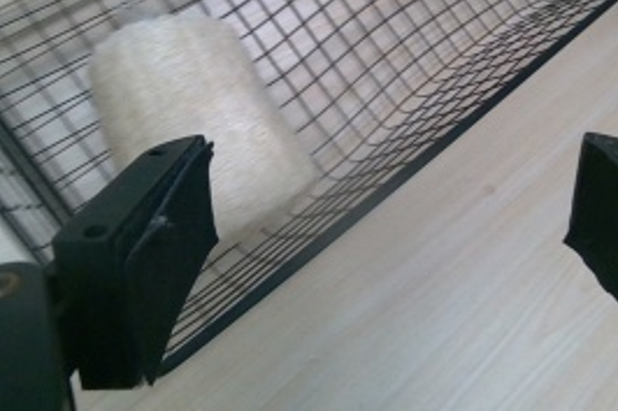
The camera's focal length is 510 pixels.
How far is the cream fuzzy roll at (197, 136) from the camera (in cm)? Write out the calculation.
True span ≈ 7.8 cm
Opposite edges: (131, 25), (253, 228)
Span in pixels = √((253 - 131)² + (228 - 25)²) = 237 px
Depth = focal length · true span / span in pixels = 510 · 7.8 / 237 = 16.8 cm
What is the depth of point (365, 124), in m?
0.254
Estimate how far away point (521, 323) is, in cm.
26.9
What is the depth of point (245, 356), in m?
0.215
